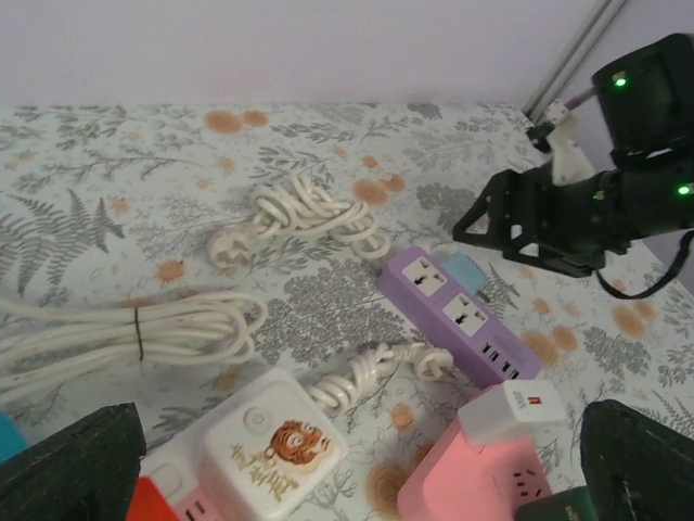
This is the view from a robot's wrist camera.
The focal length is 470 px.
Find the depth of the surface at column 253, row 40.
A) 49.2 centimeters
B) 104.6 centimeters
A
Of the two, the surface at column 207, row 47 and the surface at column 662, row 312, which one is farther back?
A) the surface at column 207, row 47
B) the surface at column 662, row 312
B
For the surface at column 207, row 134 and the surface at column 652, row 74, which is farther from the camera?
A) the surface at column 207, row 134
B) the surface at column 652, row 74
A
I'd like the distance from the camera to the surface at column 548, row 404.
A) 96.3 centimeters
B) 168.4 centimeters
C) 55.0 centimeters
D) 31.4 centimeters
D
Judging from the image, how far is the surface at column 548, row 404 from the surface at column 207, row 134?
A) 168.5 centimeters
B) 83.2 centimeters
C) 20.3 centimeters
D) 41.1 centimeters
D
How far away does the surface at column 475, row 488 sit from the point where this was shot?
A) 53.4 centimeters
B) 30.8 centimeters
B
